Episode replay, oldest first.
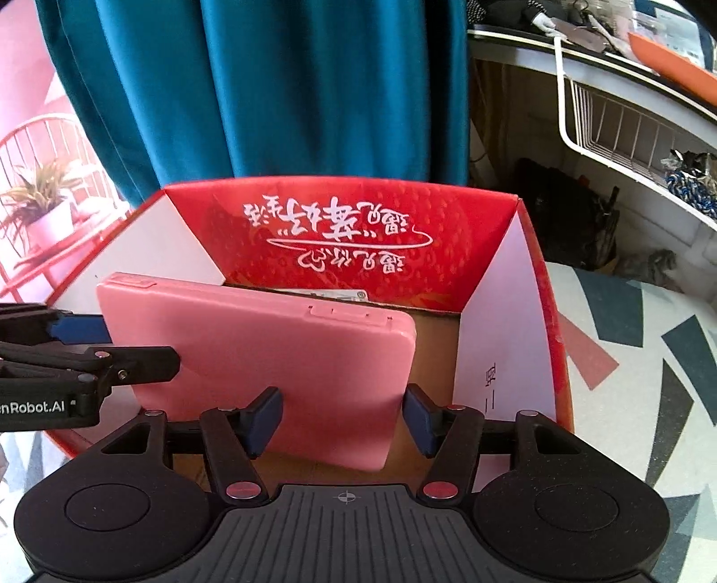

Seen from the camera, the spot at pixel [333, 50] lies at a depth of 0.272 m.
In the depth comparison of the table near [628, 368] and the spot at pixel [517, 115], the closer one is the table near [628, 368].
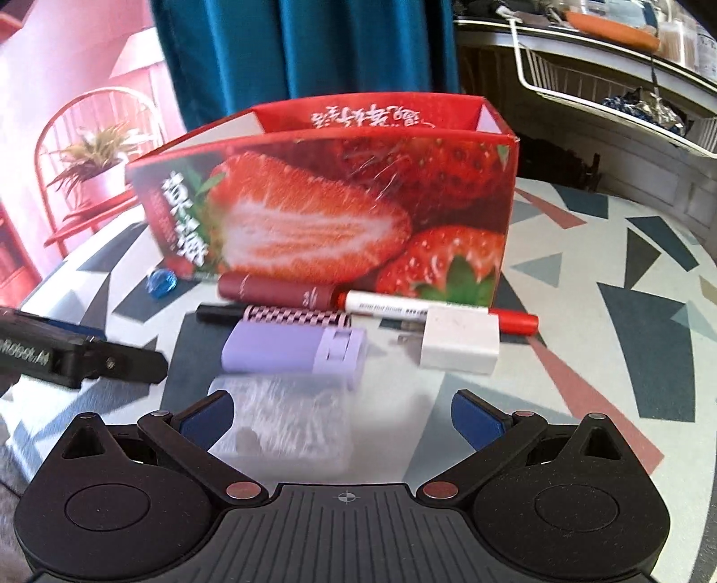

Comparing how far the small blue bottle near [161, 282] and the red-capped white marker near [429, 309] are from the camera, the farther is the small blue bottle.
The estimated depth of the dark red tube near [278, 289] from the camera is 0.245 m.
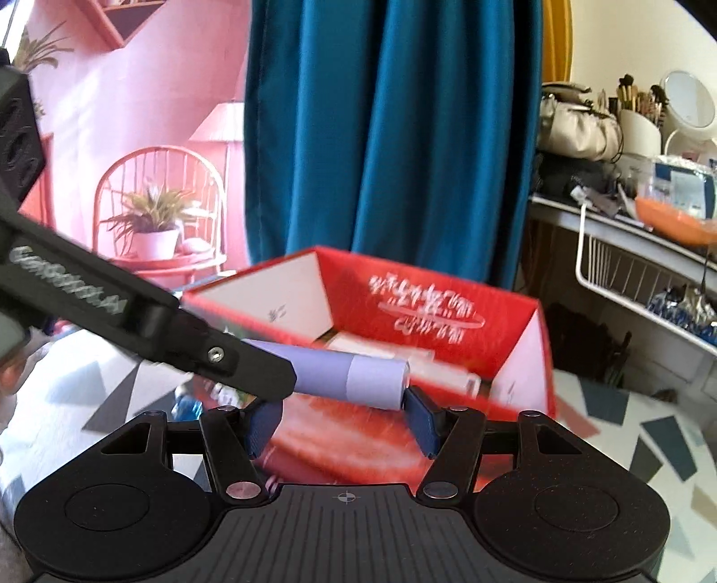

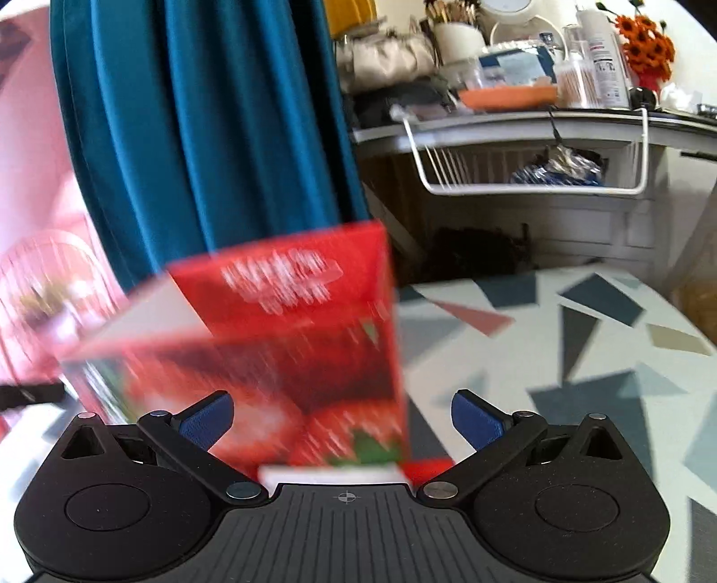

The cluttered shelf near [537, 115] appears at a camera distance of 0.325 m.
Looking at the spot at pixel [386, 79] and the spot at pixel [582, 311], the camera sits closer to the spot at pixel [582, 311].
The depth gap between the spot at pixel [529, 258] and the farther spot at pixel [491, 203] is 0.155 m.
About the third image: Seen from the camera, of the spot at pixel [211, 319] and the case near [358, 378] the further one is the spot at pixel [211, 319].
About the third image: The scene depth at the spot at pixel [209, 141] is 0.818 m.
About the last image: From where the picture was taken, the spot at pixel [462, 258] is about 0.762 m away.
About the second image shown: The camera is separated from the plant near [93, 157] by 0.663 m.
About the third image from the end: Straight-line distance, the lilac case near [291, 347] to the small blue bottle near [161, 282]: 0.174 m.
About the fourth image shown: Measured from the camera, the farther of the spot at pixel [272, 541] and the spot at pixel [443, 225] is the spot at pixel [443, 225].
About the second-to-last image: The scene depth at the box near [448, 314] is 0.388 m.
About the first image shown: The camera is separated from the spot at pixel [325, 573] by 0.038 m.
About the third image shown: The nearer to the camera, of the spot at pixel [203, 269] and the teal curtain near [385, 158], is the teal curtain near [385, 158].
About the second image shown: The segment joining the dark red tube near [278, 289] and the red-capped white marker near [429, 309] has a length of 0.110 m.
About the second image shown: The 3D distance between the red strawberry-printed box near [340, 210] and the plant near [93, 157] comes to 0.911 m.
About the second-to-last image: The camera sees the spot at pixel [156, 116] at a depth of 0.705 m.
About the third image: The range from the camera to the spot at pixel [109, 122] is 0.635 m.
